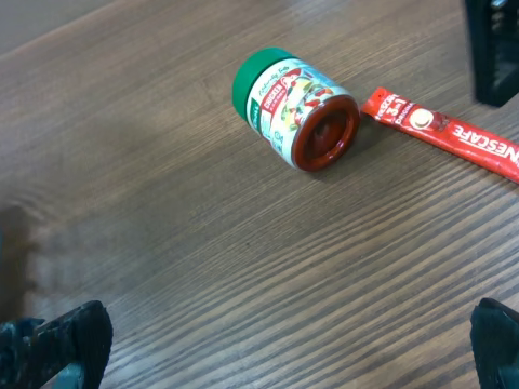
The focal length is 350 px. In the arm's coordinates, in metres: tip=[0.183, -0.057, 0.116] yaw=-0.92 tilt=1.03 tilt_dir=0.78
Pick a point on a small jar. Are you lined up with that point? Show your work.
Small jar: at (297, 108)
Going straight down, the gripper lands at: (337, 370)
Error right in the image ≈ -0.011 m
Error up in the image ≈ 0.147 m
Image right, in the arm's axes = (cos(yaw), sin(yaw)) = (cos(-0.92), sin(-0.92)) = (0.606, -0.796)
Image up, in the arm's axes = (-sin(yaw), cos(yaw)) = (0.796, 0.606)
Move = error right × image right + error up × image up = -0.011 × (0.606, -0.796) + 0.147 × (0.796, 0.606) = (0.110, 0.098) m
Target = tip + move = (0.183, -0.057) + (0.110, 0.098) = (0.293, 0.041) m
Length of the move = √(0.110² + 0.098²) = 0.147 m
Lined up (within 0.02 m)? 0.147 ≥ 0.02, so no
